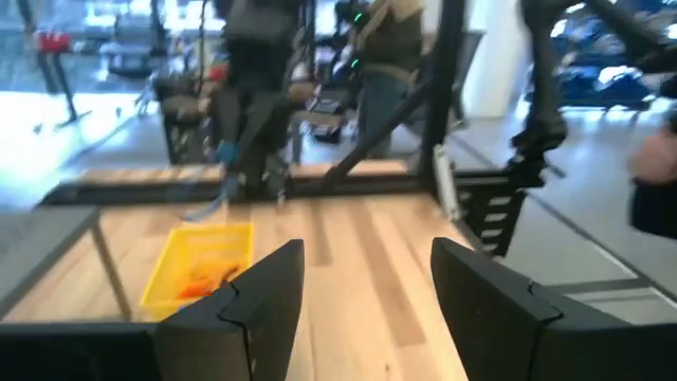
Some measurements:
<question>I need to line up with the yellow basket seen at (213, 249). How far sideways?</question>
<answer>19.6 cm to the left, approximately.</answer>
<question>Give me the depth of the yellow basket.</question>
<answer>Close to 49.4 cm.</answer>
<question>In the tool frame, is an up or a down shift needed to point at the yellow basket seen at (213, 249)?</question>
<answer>Go down.</answer>
